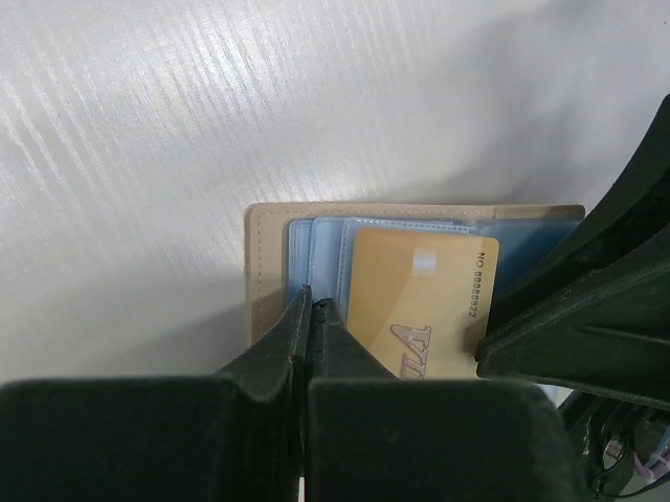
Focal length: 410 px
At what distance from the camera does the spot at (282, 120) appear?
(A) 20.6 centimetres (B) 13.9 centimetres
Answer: (B) 13.9 centimetres
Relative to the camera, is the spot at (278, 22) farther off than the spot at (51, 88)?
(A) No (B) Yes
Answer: (B) Yes
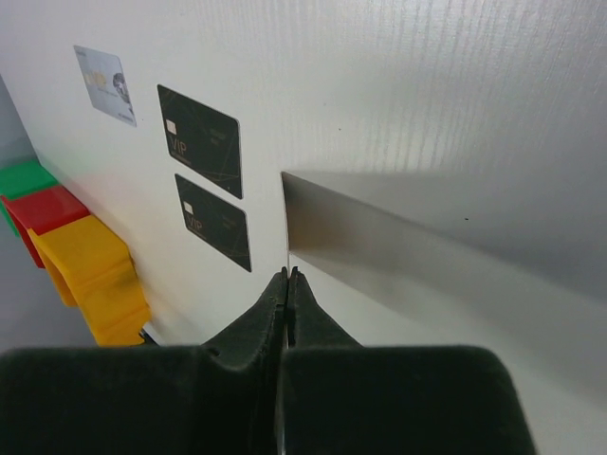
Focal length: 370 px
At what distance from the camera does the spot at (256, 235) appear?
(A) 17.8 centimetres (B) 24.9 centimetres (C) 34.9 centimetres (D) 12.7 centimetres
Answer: (B) 24.9 centimetres
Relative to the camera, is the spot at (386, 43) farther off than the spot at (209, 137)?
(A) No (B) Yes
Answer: (A) No
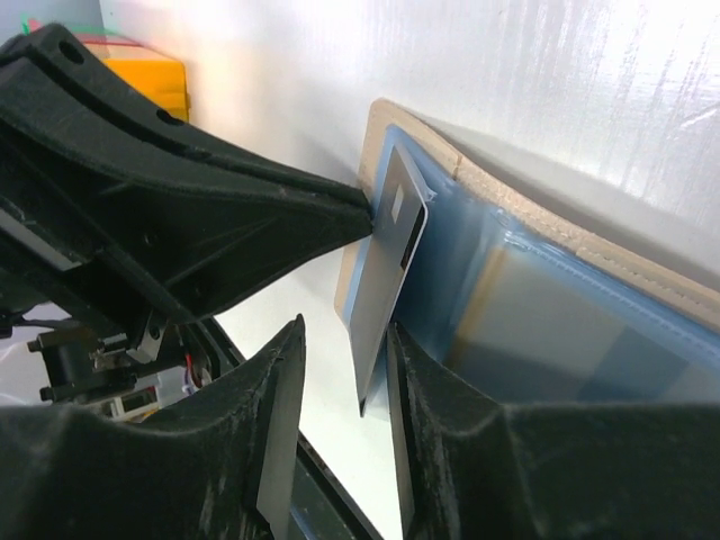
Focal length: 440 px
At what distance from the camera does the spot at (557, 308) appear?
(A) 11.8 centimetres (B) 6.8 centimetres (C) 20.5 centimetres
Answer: (A) 11.8 centimetres
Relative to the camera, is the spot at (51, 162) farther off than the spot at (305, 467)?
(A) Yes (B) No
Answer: (B) No
